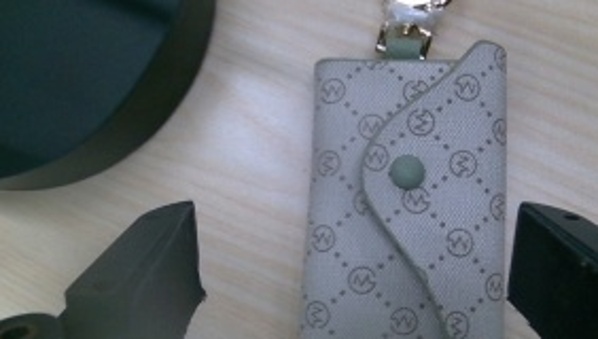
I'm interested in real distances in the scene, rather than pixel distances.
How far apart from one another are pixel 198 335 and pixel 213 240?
3.5cm

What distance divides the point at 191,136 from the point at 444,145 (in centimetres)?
9.3

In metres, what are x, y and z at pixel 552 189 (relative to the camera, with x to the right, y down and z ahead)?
(0.090, 0.007, 0.160)

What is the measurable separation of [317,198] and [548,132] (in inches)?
3.43

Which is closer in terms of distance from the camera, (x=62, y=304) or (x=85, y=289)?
(x=85, y=289)

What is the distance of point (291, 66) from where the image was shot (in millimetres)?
178

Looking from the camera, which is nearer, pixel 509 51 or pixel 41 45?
pixel 509 51

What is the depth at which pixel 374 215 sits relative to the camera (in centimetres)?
14.3

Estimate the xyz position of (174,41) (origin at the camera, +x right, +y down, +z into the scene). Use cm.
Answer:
(-4.1, -4.3, 15.8)

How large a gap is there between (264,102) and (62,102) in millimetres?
80

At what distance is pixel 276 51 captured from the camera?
17.9 cm

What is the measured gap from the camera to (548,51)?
167mm

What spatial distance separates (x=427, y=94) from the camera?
0.467 feet

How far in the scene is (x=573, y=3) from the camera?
169 mm

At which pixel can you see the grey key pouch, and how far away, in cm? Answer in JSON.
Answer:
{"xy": [406, 219], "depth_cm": 13.7}

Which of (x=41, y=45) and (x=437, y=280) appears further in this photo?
(x=41, y=45)

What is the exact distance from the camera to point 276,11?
0.182 meters

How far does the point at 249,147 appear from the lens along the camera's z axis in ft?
0.574
